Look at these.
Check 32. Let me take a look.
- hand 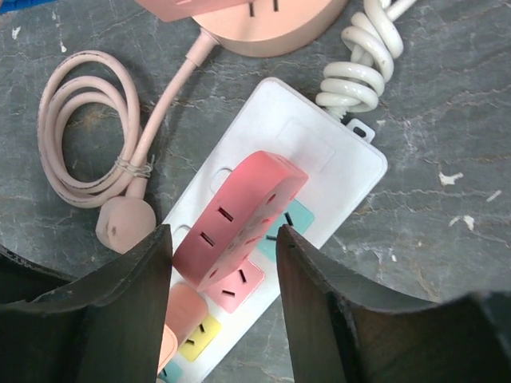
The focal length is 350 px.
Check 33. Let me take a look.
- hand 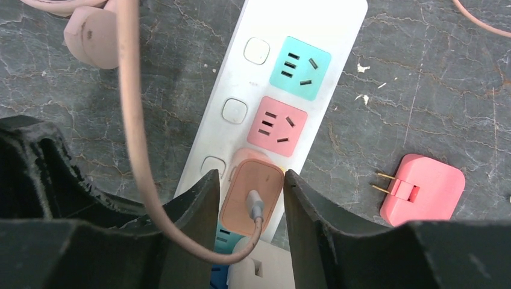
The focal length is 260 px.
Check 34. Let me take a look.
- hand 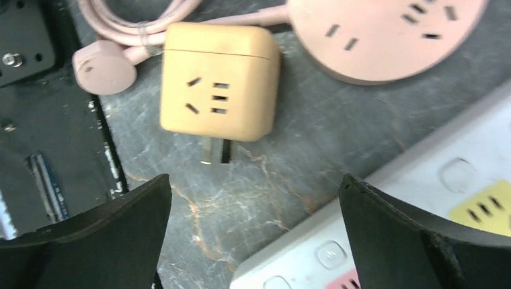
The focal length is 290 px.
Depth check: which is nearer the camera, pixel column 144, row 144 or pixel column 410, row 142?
Pixel column 410, row 142

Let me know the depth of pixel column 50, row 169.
~9.5 inches

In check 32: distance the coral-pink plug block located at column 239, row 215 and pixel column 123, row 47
~6.6 inches

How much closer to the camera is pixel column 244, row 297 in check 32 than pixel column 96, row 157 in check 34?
1.6 inches

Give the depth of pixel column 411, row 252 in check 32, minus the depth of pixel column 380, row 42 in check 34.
1.8 inches

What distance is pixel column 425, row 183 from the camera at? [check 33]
~8.4 inches

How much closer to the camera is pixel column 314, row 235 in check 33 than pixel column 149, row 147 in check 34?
6.1 inches

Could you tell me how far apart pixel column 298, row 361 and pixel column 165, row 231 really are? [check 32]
~2.6 inches

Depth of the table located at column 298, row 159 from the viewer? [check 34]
~7.9 inches

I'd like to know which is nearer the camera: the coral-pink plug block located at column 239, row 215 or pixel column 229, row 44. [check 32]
The coral-pink plug block located at column 239, row 215

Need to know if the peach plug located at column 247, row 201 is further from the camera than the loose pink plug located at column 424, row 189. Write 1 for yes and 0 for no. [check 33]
0

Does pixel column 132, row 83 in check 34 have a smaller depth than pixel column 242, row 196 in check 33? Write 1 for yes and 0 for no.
0

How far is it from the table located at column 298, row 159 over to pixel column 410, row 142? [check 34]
~2.9 inches

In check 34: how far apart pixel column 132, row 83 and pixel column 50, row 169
~4.2 inches

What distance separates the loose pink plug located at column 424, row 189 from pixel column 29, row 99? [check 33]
~12.4 inches

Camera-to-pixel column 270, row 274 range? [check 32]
~7.4 inches

